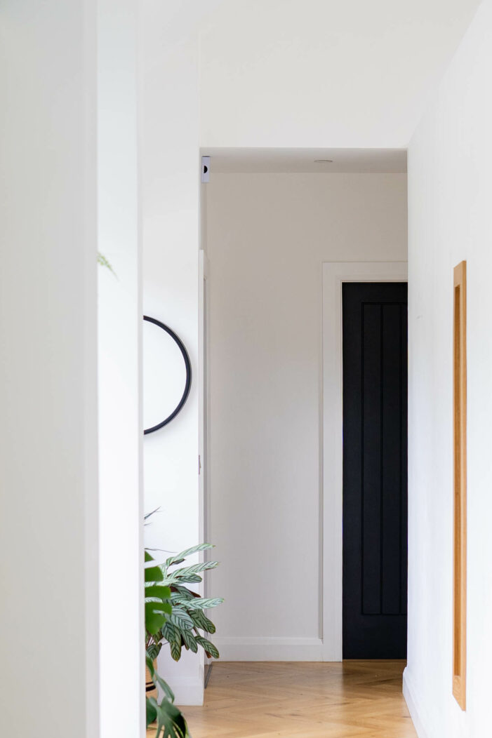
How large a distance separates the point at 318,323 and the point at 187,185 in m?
1.41

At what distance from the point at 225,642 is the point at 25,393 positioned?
15.0 ft

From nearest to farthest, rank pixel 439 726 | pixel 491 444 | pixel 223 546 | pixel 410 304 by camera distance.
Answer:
pixel 491 444, pixel 439 726, pixel 410 304, pixel 223 546

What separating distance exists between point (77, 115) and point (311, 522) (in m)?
4.55

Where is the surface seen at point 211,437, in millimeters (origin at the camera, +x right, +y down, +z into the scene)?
(-176, 353, 6804)

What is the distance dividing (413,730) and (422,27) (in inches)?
120

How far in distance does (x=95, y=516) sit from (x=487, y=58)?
5.62 feet

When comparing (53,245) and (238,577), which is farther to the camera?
(238,577)

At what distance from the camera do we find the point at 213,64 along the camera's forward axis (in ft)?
19.7

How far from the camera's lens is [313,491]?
6811 mm

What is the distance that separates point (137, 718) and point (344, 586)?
11.8 ft

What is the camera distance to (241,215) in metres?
6.88

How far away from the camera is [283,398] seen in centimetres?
685

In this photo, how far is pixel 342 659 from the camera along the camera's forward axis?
686 cm

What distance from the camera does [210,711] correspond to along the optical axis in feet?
18.6

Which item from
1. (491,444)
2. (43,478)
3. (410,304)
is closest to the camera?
(43,478)

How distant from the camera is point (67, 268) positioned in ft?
8.03

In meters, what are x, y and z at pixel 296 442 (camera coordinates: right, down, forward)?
(0.26, 0.38, 6.82)

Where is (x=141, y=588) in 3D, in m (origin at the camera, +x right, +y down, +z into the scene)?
(-0.27, 0.56, 3.40)

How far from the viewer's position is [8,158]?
2.46 m

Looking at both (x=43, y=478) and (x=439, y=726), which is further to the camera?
(x=439, y=726)

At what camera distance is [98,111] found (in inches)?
138

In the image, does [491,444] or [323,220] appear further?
[323,220]
